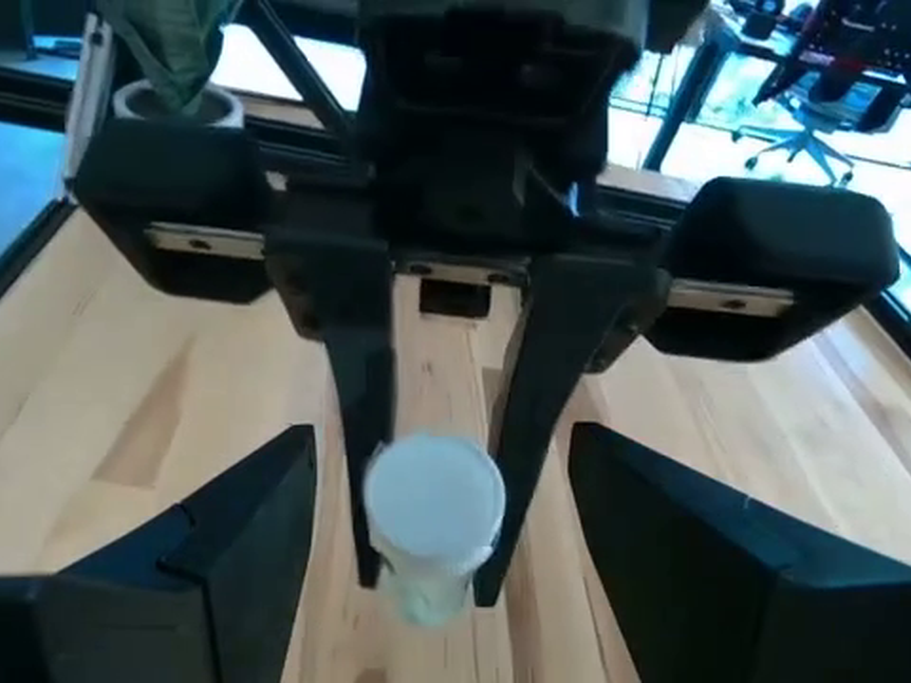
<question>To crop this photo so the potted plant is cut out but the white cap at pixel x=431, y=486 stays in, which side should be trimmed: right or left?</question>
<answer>left</answer>
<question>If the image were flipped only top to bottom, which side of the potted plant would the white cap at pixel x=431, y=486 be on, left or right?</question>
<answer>right</answer>
